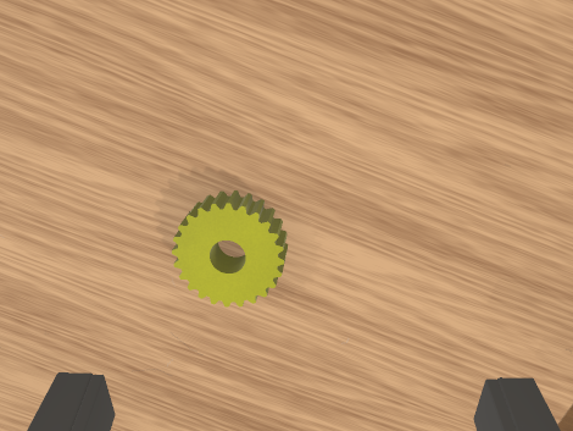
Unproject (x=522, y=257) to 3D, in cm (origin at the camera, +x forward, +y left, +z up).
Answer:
(21.0, -8.9, -1.6)

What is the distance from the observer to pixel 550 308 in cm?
21.7

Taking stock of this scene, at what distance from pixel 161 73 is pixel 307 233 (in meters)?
0.079

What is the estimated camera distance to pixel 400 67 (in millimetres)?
191

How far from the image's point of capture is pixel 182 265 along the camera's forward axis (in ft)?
0.682

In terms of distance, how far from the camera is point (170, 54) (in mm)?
197

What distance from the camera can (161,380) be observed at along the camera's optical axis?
246mm

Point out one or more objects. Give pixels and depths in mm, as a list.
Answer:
- gear (221, 266): 211 mm

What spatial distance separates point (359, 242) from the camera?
214mm

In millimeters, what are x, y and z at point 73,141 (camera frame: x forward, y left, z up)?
(211, 80, 28)

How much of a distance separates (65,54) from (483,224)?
0.164m

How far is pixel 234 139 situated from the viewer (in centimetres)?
20.5

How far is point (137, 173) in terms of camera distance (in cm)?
21.3
